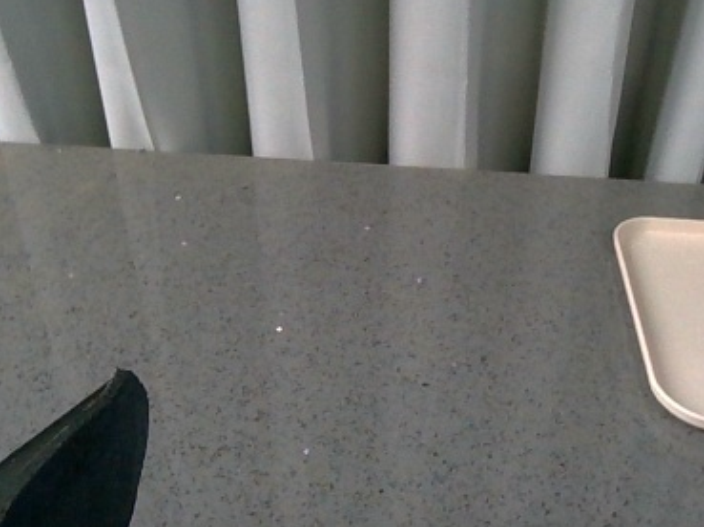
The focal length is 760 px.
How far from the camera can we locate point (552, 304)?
0.521m

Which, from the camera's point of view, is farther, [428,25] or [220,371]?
[428,25]

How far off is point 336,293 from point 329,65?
0.794 feet

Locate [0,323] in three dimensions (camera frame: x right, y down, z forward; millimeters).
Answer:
(-233, 40, 515)

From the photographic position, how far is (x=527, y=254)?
574mm

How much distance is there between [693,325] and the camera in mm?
497

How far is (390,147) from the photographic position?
720mm

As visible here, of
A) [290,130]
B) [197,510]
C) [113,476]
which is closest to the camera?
[113,476]

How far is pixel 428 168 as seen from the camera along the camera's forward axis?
2.303 feet

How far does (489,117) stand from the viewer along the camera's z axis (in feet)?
2.279

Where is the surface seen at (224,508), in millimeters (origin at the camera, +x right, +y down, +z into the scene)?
(-63, 121, 382)

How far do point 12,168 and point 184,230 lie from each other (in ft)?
0.706

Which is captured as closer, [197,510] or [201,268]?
[197,510]

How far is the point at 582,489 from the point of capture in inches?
15.23

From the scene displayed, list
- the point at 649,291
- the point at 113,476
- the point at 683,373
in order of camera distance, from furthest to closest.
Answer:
the point at 649,291, the point at 683,373, the point at 113,476

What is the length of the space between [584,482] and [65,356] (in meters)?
0.318

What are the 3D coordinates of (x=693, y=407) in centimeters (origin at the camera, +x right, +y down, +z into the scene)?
(19.6, 8.3, 43.1)

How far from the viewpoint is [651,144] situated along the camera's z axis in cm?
68.4

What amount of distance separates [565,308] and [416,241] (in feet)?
0.430

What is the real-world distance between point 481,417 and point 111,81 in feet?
1.532

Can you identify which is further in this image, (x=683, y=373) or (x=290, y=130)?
(x=290, y=130)

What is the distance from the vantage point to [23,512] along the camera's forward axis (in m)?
0.074

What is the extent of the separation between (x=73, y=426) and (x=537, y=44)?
643mm
